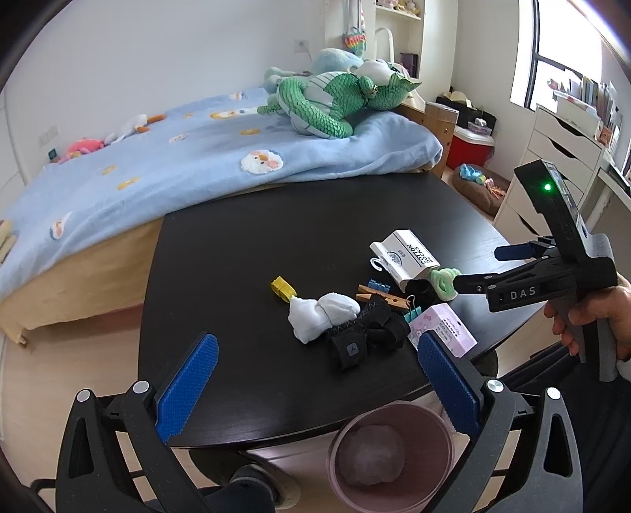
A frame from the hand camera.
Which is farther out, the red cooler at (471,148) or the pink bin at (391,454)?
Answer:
The red cooler.
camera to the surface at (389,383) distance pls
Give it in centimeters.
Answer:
20.6 cm.
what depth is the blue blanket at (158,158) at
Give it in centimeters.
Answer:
54.0 cm.
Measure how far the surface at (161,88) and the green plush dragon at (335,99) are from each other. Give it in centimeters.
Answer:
124.1 cm.
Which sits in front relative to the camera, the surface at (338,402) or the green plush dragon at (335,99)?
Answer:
The surface at (338,402).
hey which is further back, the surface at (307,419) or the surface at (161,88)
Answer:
The surface at (161,88).
